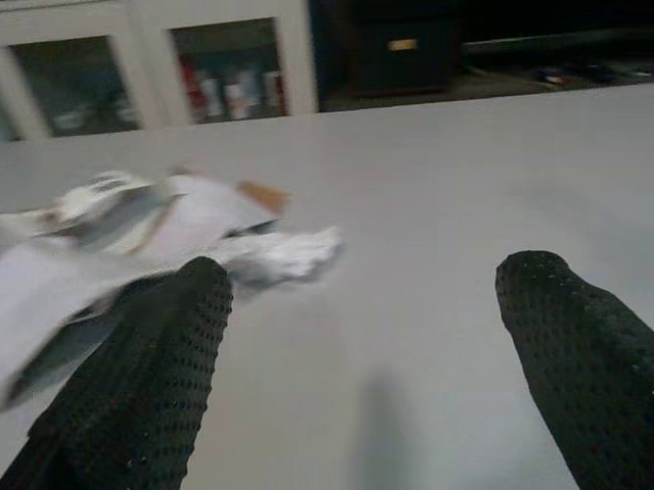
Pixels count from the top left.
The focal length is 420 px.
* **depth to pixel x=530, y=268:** 3 in
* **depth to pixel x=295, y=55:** 37 in
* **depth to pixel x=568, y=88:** 38 in
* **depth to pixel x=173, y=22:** 35 in
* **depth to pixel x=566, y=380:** 3 in
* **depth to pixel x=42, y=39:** 35 in
